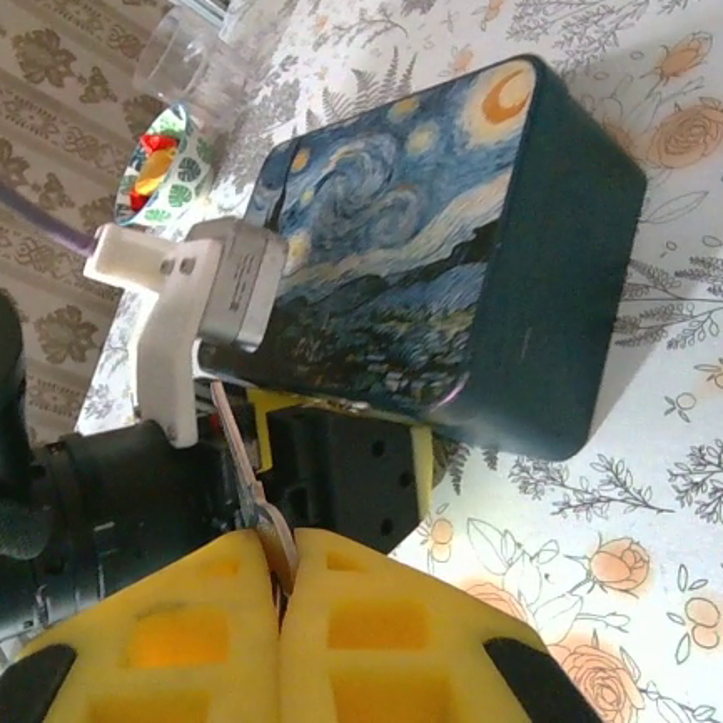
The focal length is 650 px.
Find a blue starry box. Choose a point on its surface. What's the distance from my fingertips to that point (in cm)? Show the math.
Where the fingertips would meet: at (278, 570), depth ≈ 9.3 cm
Blue starry box: at (456, 221), depth ≈ 21.9 cm
Ahead = object depth − fingertip depth = 21.9 − 9.3 = 12.6 cm
Right of the fingertips ≈ 6.1 cm
Down from the fingertips ≈ -6.9 cm
Distance = √(ahead² + right² + down²) = √(12.6² + 6.1² + (-6.9)²) = 15.6 cm
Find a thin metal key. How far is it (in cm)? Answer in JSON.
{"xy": [259, 515], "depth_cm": 9.2}
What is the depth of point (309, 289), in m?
0.274
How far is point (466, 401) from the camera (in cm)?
19.6
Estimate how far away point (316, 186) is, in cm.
30.0
